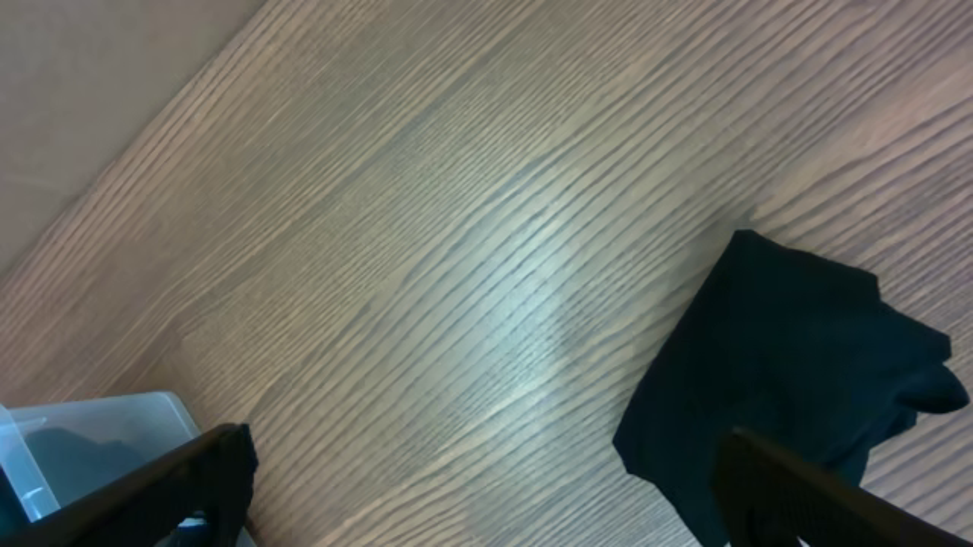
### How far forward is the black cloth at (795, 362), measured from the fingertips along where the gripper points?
0.165 m

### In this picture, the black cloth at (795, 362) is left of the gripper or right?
right

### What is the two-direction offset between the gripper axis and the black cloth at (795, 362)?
right: 0.180 m / down: 0.094 m

